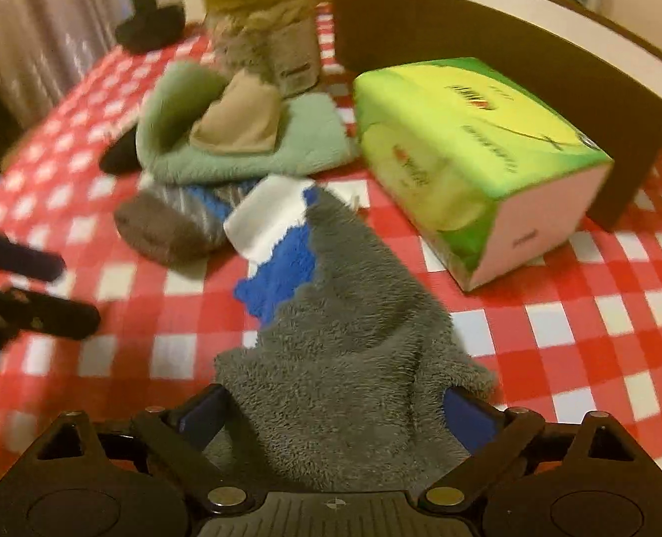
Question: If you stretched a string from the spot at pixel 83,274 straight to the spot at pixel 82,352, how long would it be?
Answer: About 6.6 centimeters

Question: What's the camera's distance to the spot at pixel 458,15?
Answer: About 22.7 centimeters

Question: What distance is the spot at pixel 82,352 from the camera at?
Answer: About 19.4 centimeters

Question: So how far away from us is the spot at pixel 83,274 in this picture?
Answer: About 23.0 centimeters

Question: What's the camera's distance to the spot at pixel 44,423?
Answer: About 16.3 centimeters

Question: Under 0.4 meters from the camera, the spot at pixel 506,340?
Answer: Yes

